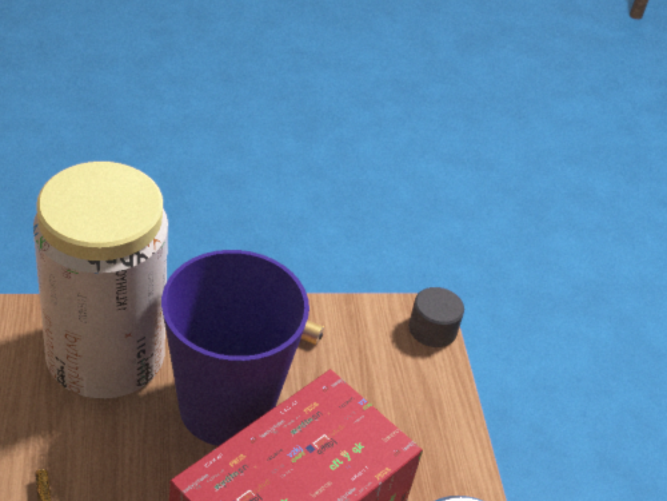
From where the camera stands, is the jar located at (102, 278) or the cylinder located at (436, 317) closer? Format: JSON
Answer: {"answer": "jar"}
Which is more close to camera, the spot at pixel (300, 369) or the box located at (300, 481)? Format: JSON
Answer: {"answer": "box located at (300, 481)"}
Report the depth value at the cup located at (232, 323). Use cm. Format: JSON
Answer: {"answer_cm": 72.6}
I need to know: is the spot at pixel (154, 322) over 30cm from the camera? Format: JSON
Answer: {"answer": true}
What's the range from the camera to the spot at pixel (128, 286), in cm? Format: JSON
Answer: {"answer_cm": 65.1}
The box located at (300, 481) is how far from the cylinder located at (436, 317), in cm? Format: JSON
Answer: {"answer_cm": 20.1}
